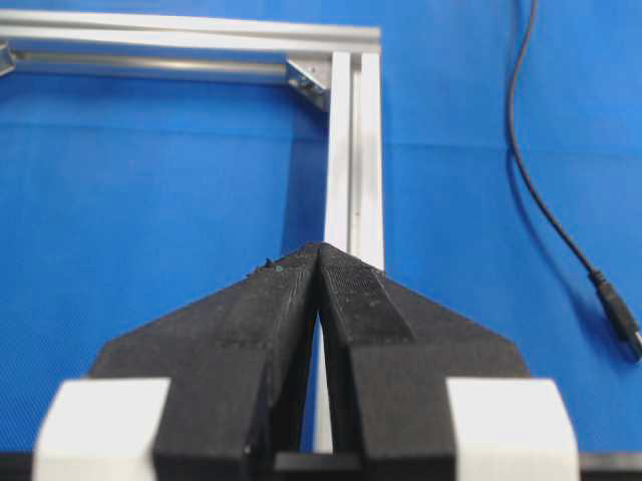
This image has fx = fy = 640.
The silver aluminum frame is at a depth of 16.1 in.
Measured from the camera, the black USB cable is 12.5 in away.
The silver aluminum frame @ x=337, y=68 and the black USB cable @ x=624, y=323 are 8.9 in apart.
